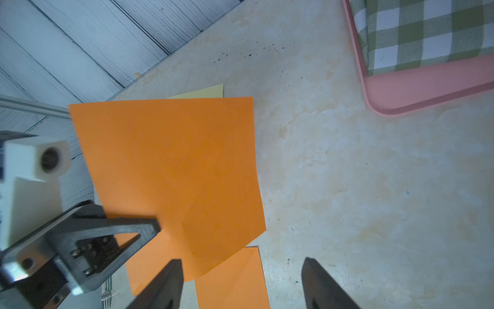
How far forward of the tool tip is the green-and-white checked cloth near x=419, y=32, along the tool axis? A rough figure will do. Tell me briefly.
The green-and-white checked cloth near x=419, y=32: 210mm.

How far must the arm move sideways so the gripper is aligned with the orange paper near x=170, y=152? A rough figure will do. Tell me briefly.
Probably 68mm to the left.

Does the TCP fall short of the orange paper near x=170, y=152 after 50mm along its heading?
Yes.

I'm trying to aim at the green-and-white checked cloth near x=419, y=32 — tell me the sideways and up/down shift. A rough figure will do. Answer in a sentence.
Jog 225mm to the right and 128mm up.

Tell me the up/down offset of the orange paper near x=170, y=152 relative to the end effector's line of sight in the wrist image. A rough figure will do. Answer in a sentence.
Moving 25mm up aligns it.

